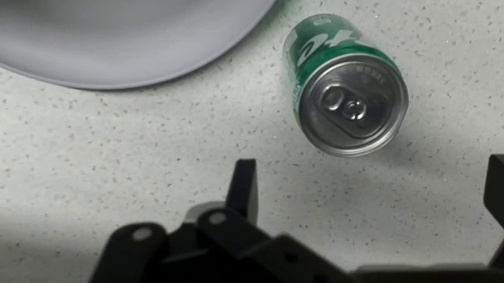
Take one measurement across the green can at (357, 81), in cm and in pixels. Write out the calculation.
True size ≈ 5.1 cm
Edge pixels: (293, 93), (401, 74)
Size in the image = √((401 − 293)² + (93 − 74)²) = 110 px
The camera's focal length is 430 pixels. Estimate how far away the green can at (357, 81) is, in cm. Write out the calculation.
Distance from the camera = focal length × true size ÷ size in the image = 430 × 5.1 ÷ 110 = 19.9 cm
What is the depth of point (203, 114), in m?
0.308
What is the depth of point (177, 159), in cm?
32.1
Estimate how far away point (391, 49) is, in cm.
30.2
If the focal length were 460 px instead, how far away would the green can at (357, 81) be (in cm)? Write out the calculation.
Distance from the camera = focal length × true size ÷ size in the image = 460 × 5.1 ÷ 110 = 21.3 cm
